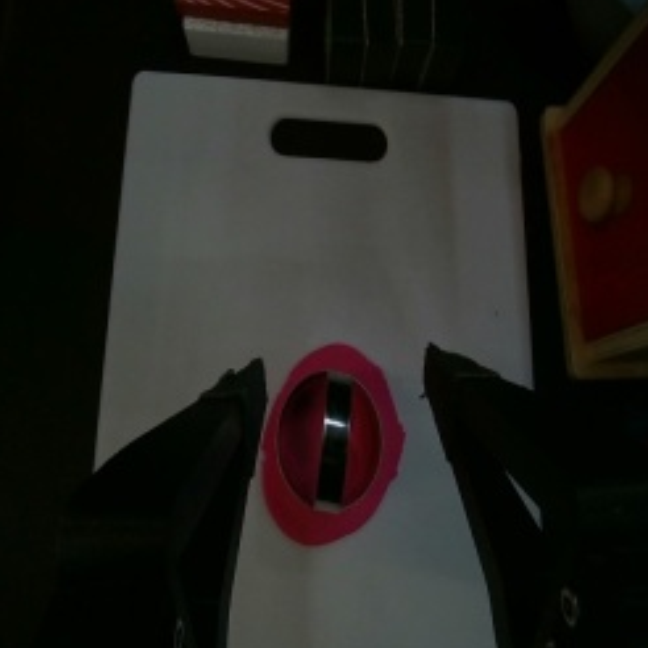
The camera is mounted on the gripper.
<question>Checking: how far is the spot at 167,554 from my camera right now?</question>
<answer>Around 7.0 cm</answer>
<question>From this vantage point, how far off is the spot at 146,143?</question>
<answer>Around 27.6 cm</answer>
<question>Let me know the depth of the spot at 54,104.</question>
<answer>Around 27.6 cm</answer>
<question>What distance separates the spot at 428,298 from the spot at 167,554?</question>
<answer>Around 23.0 cm</answer>
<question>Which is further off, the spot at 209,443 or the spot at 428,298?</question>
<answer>The spot at 428,298</answer>
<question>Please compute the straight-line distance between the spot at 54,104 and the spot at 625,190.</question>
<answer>Around 35.2 cm</answer>
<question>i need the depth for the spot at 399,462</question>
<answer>Around 25.5 cm</answer>
